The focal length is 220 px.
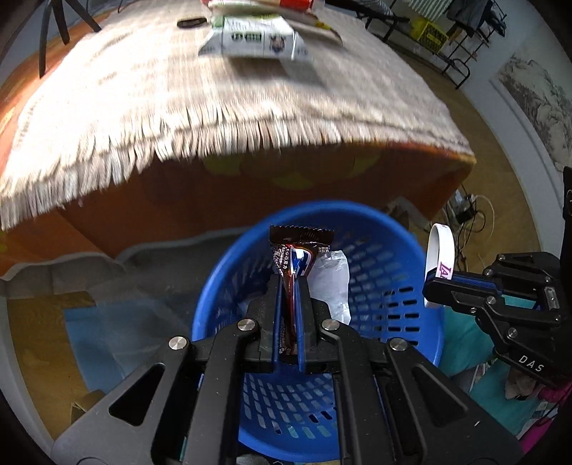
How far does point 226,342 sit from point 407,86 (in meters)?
0.389

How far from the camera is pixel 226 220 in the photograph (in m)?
0.249

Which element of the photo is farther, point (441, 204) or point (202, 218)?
point (441, 204)

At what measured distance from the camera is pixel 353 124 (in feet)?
0.553

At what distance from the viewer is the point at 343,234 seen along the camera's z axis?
0.767ft

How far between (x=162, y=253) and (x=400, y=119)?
0.413 metres

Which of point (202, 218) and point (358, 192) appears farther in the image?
point (358, 192)

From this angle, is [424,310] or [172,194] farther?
[424,310]

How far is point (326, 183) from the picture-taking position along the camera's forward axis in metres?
0.223

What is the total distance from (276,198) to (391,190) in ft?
0.616

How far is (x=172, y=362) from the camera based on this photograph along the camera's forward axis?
0.171 feet

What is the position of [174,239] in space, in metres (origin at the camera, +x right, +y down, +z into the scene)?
(-0.140, 0.016, 0.250)

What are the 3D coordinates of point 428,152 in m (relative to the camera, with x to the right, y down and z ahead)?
(0.167, -0.087, 0.211)

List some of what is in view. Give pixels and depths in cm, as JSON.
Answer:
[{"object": "blue perforated plastic basket", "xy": [390, 286], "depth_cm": 25.2}, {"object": "fringed beige plaid blanket", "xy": [179, 107], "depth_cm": 12.4}]

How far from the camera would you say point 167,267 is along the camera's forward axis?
34.6 cm

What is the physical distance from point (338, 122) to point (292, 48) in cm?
7.9

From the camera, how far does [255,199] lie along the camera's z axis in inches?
8.79

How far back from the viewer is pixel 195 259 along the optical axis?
14.36 inches
